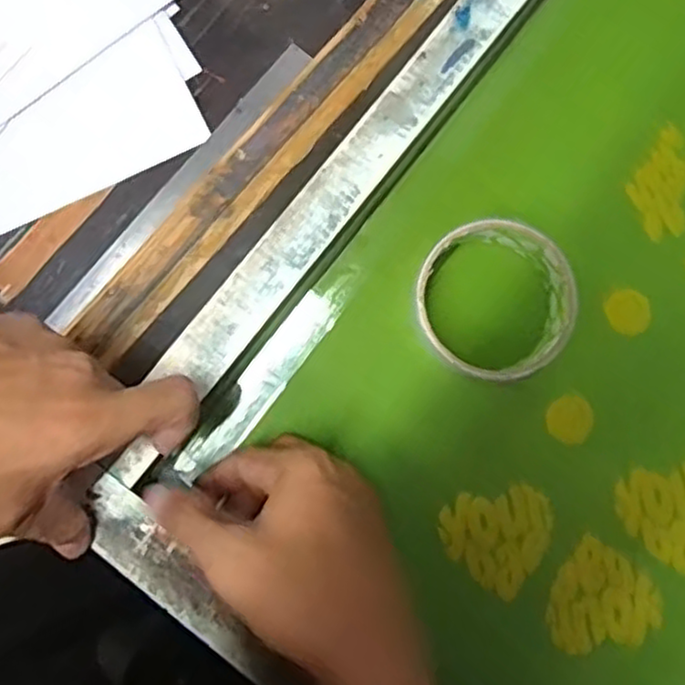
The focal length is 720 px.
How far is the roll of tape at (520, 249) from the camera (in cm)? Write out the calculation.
Opposite edges: (496, 217), (496, 382)
Physical span ≈ 9.0 cm
Span in the image = 382 - 217 = 165 px
Depth = focal length × physical span / span in the image = 720 × 9.0 / 165 = 39.3 cm
